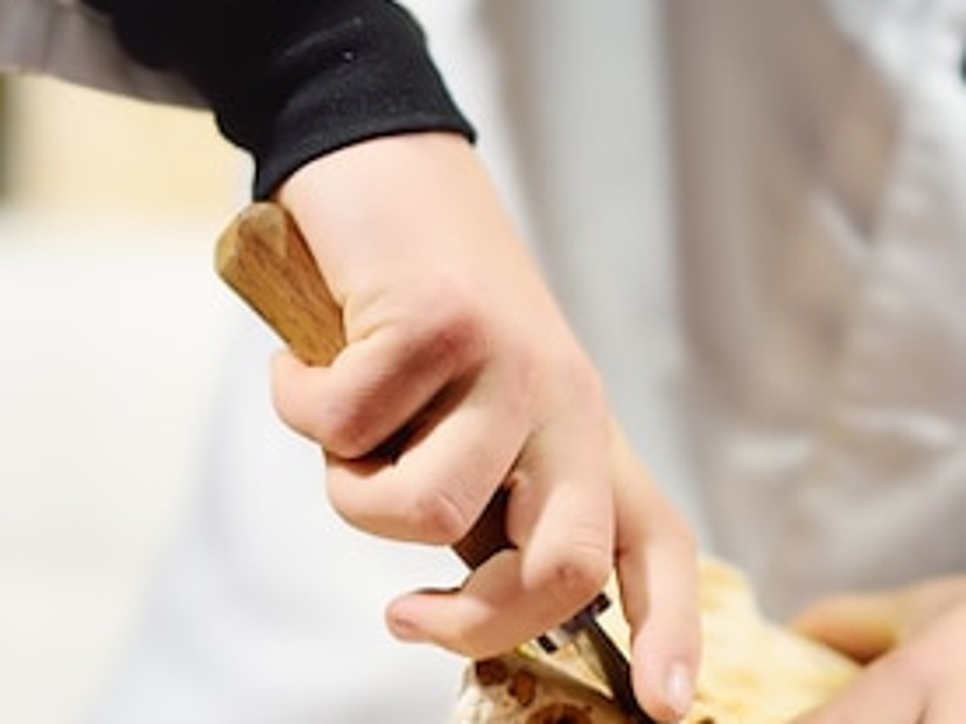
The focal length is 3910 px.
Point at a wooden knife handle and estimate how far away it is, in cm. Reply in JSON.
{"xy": [313, 323], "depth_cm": 95.3}
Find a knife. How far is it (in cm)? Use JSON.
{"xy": [323, 337], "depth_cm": 95.4}
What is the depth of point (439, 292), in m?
0.931
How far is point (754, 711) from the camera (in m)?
1.025
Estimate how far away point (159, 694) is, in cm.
130.8
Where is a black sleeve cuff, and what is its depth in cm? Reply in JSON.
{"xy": [278, 57], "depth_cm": 101.0}
